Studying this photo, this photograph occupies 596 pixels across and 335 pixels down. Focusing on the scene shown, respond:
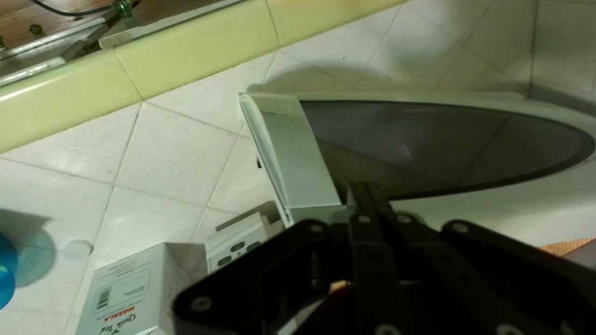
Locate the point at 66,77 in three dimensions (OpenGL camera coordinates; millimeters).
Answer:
(-220, 86, -323)

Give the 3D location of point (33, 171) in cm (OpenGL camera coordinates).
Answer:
(-27.9, -0.3, -35.8)

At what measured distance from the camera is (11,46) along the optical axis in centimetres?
65.3

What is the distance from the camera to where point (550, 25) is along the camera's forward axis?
43.6 centimetres

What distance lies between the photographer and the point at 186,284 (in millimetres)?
461

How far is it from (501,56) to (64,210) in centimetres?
58.2

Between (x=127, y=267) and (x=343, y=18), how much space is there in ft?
1.293

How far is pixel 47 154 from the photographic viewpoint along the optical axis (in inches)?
13.91

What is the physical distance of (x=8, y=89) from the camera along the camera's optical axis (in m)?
0.318

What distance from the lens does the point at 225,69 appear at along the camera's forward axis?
364mm

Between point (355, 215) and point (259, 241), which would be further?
point (259, 241)

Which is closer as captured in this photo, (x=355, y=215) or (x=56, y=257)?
(x=355, y=215)

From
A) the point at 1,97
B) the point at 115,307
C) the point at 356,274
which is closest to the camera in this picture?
the point at 356,274

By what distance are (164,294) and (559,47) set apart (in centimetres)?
57.0

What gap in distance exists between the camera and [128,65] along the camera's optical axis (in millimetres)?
333

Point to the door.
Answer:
[433, 144]

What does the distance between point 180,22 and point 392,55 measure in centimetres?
24.3

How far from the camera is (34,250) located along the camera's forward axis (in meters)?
0.401
